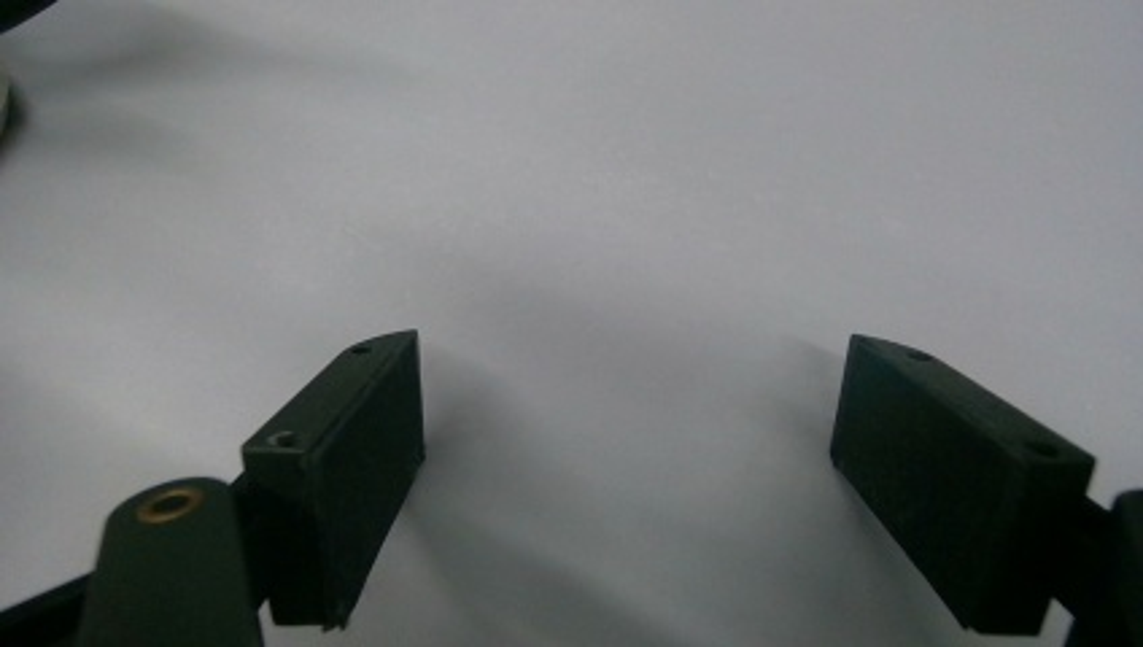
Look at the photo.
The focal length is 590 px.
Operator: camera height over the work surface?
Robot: The camera is at 100 millimetres.
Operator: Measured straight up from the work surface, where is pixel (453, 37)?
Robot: Its height is 0 millimetres.
